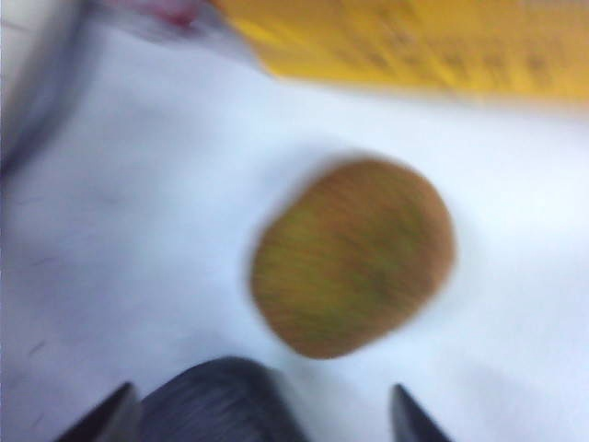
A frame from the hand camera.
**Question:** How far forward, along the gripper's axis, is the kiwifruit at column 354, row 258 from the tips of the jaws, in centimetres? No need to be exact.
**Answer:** 3

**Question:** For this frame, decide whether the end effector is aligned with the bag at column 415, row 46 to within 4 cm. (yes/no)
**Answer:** no

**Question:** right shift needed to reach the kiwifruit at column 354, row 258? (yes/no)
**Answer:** yes

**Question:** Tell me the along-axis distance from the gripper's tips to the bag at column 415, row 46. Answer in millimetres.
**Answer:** 74

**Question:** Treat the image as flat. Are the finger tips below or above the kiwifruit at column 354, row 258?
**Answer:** below

